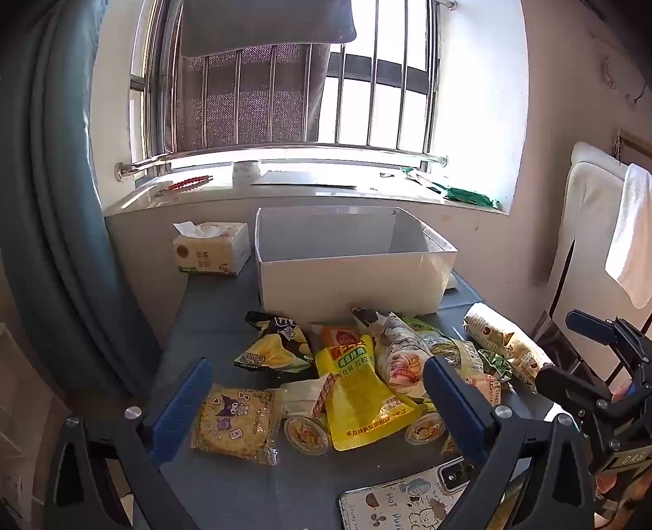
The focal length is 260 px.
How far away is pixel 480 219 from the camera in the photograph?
0.658 meters

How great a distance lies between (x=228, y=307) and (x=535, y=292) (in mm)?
1250

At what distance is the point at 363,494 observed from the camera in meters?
0.157

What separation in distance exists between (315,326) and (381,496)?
225 mm

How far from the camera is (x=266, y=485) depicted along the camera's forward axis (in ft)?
0.542

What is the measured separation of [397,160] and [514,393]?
3.530 ft

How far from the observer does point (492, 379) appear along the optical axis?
0.712ft

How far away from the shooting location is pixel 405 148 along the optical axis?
0.983 m

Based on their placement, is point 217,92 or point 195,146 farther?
point 195,146

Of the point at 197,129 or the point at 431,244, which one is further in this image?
the point at 197,129

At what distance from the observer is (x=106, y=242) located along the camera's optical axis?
43.1cm

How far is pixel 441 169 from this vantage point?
40.07 inches

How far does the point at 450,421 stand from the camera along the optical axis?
2.94 inches

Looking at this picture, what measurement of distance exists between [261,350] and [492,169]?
35.62 inches

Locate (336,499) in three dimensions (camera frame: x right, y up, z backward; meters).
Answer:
(0.012, -0.210, -0.158)

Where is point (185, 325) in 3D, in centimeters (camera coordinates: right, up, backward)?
(-21.5, -9.0, -34.0)

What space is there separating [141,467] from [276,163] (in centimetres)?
108.0

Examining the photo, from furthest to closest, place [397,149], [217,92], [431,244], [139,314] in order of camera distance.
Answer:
[397,149] → [217,92] → [139,314] → [431,244]

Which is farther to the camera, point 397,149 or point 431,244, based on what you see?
point 397,149

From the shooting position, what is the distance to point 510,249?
0.738 m

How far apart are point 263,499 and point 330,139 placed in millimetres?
1036

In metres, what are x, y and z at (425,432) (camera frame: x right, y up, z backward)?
(0.104, -0.169, -0.206)

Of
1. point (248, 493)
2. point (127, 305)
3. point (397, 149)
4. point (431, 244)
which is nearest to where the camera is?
point (248, 493)
